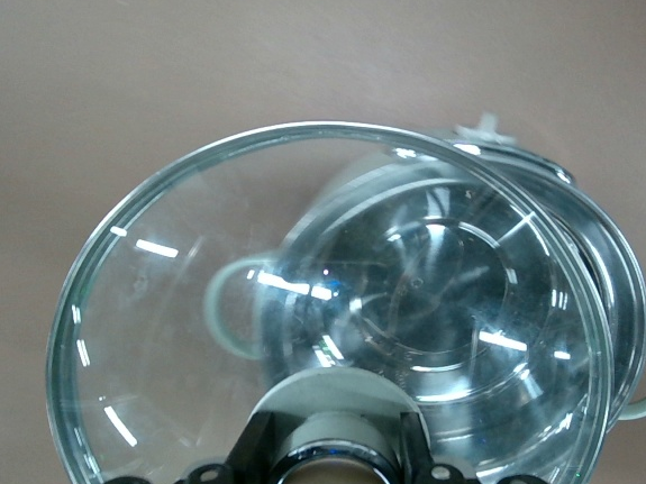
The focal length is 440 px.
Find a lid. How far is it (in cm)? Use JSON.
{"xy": [396, 266], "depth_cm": 23.4}
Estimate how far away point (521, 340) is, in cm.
21.5
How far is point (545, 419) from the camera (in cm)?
20.3
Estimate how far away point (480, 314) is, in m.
0.227
